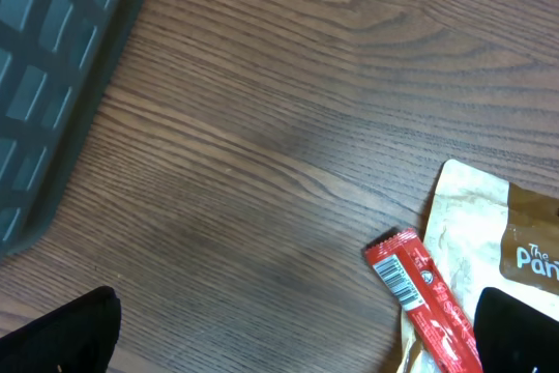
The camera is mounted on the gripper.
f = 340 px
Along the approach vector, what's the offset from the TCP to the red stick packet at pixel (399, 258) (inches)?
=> Roughly 3.8 inches
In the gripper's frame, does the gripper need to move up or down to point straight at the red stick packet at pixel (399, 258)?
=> Down
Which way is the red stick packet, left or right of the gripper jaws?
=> Right
